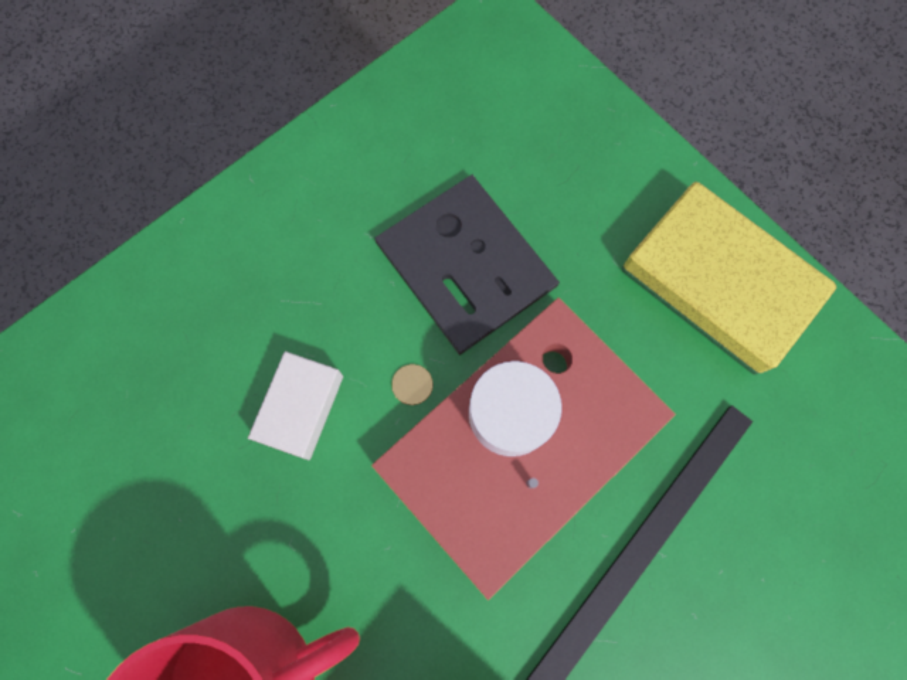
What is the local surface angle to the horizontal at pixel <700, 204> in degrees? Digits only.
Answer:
0
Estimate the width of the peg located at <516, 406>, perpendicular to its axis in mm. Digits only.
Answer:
49
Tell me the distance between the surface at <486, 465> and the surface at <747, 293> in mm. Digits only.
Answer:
190
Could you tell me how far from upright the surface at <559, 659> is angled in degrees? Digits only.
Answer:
90
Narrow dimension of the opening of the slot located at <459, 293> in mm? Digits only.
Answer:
7
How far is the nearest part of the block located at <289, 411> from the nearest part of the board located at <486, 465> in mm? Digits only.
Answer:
39
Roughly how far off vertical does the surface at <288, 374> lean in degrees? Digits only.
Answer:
90
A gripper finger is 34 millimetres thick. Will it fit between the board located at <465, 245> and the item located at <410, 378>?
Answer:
nope
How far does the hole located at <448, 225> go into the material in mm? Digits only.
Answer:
6
